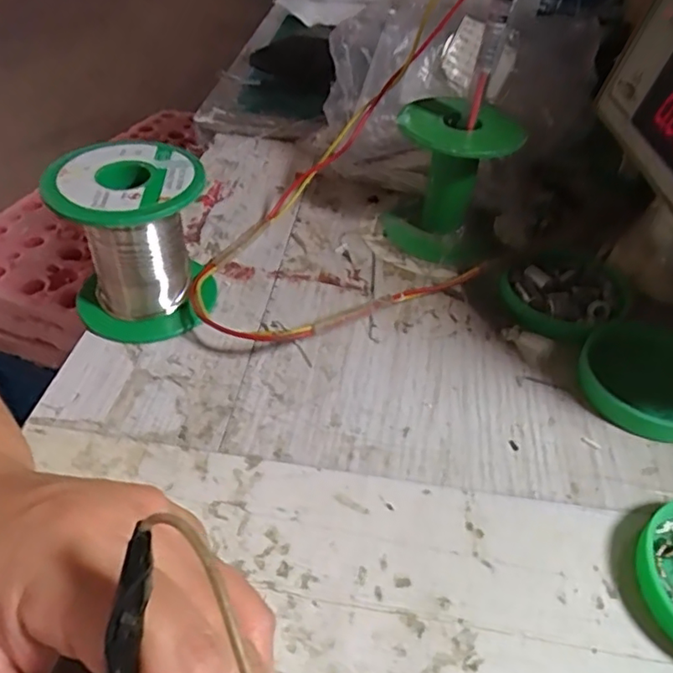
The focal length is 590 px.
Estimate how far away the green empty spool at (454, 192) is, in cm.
34.0
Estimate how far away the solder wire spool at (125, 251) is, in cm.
28.2
